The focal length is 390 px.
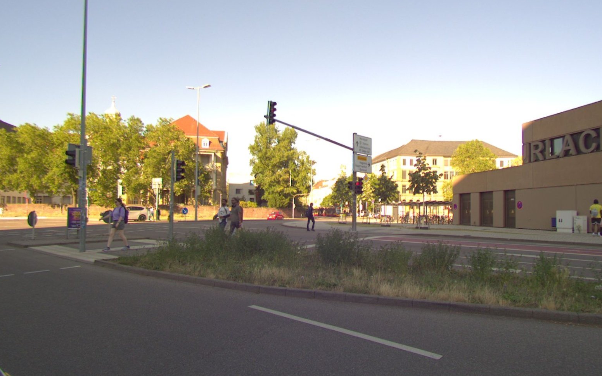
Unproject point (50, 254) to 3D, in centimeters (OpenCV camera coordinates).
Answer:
(-784, 203, 1252)

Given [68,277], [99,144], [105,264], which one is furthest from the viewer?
[99,144]

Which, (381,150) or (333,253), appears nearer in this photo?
(333,253)

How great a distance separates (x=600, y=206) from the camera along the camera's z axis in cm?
1856

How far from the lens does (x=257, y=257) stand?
9.32 meters

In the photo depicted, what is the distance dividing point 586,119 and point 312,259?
21.5 m

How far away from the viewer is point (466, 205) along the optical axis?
35.1 metres

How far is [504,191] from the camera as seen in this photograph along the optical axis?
29.4 m

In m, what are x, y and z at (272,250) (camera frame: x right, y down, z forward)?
(-0.70, 1.57, 9.95)

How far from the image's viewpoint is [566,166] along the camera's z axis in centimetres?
2366

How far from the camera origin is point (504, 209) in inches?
1150

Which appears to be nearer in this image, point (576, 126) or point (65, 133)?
point (576, 126)

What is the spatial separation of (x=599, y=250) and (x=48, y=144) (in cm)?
8520

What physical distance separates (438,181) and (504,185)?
21.6 ft

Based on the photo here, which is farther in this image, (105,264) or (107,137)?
(107,137)

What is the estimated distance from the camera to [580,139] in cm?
2296

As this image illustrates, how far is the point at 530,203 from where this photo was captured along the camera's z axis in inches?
1047

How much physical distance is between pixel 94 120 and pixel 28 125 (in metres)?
10.3

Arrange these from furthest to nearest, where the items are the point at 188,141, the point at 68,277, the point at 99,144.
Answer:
1. the point at 188,141
2. the point at 99,144
3. the point at 68,277

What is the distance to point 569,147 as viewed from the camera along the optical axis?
23508mm

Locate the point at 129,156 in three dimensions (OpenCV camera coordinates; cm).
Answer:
(-3092, -555, 7192)

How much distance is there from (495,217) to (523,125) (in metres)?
7.20

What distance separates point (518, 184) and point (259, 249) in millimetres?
24419
